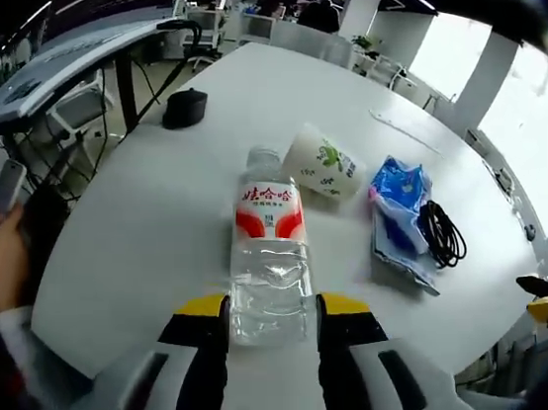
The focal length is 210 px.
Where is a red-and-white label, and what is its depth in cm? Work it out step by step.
Location: (268, 206)
Edges: (237, 209), (302, 212)
Size in pixels = sqrt((302 - 237)**2 + (212 - 209)**2) = 65 px
Physical size ~ 4.5 cm
Distance = focal length * physical size / size in pixels = 210 * 4.5 / 65 = 14.5 cm
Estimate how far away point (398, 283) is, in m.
0.188
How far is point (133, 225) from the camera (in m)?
0.160
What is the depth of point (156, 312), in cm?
12.5
